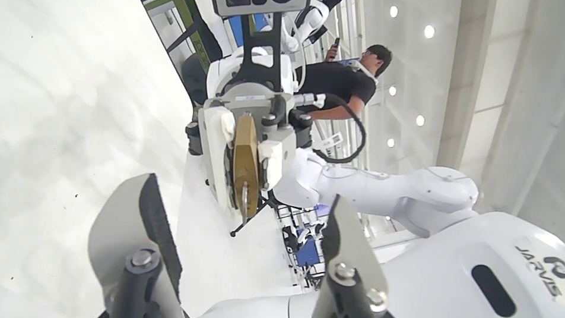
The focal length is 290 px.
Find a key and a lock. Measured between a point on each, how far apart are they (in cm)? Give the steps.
Key: at (246, 198), depth ≈ 14.8 cm
Lock: at (242, 155), depth ≈ 13.6 cm
Gap across the image ≈ 2.1 cm
Depth gap = 14.8 - 13.6 = 1.2 cm
Straight-line distance = √(gap across the image² + depth gap²) = √(2.1² + 1.2²) = 2.4 cm
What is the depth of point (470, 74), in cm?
386.3
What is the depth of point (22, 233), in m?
0.204
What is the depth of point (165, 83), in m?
0.550
